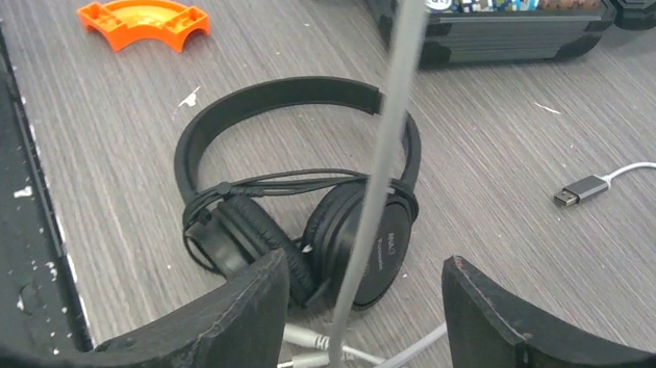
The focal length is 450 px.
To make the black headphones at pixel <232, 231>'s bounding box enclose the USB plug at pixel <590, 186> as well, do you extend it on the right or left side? Right
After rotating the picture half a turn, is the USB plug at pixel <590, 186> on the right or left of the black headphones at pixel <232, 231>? Left
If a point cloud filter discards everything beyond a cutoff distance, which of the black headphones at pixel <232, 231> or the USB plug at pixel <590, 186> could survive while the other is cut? The black headphones
